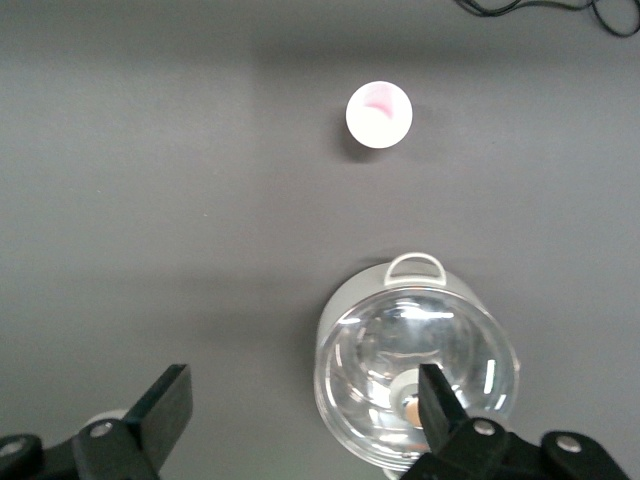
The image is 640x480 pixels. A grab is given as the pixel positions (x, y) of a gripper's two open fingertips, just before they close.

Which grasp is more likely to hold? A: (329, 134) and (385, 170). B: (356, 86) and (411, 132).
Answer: B

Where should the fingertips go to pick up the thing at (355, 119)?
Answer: [[348, 96], [406, 138]]

